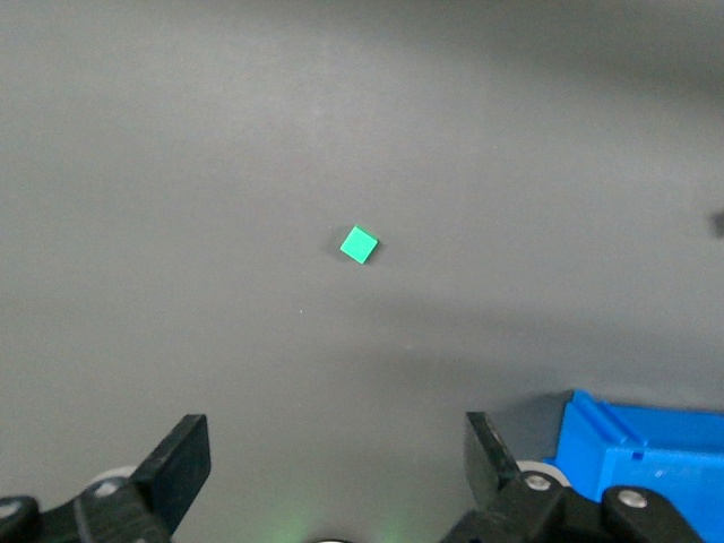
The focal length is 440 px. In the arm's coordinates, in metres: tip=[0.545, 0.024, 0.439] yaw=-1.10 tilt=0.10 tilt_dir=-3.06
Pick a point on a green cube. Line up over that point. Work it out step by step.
Green cube: pixel (360, 242)
Where the gripper would land: (370, 262)
Offset right in the picture ≈ -0.013 m
Offset up in the picture ≈ 0.029 m
Picture right, in the arm's axes = (cos(yaw), sin(yaw)) = (cos(-1.10), sin(-1.10)) = (0.454, -0.891)
Picture up, in the arm's axes = (-sin(yaw), cos(yaw)) = (0.891, 0.454)
Move = offset right * picture right + offset up * picture up = -0.013 * (0.454, -0.891) + 0.029 * (0.891, 0.454) = (0.020, 0.025) m
Goal = tip + move = (0.545, 0.024) + (0.020, 0.025) = (0.565, 0.049) m
Distance to move = sqrt(0.020^2 + 0.025^2) = 0.032 m
Lined up to begin with (within 0.02 m)? 0.032 >= 0.02, so no
